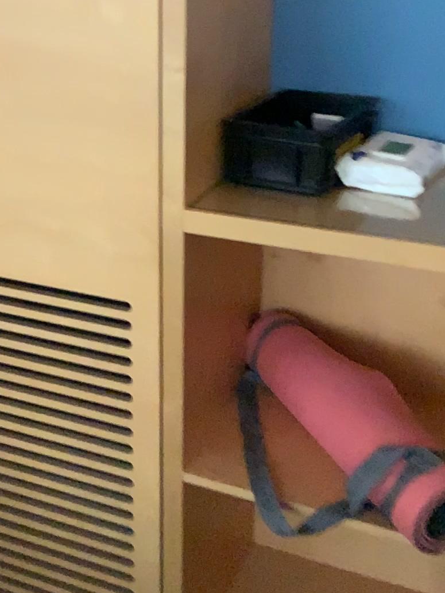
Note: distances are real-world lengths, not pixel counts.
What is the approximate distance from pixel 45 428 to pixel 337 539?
2.57ft

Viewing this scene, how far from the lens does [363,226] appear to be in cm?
149

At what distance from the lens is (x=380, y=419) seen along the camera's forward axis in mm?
1657

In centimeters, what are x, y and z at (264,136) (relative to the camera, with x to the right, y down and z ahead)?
(7, -28, 160)

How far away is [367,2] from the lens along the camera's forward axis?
1.69 metres

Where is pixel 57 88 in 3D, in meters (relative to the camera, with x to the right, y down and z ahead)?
(-0.27, -0.35, 1.49)

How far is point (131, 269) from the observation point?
1586 millimetres

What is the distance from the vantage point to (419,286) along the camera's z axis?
73.7 inches

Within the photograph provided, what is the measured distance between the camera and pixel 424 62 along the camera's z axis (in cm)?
170

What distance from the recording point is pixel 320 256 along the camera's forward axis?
6.28 feet

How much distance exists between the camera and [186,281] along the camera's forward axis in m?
1.58

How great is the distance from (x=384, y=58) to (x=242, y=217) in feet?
1.56

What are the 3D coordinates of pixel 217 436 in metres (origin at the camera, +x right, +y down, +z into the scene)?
(-0.01, 0.26, 1.79)

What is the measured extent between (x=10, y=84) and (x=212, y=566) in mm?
1189

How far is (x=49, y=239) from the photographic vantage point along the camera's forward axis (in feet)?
5.31
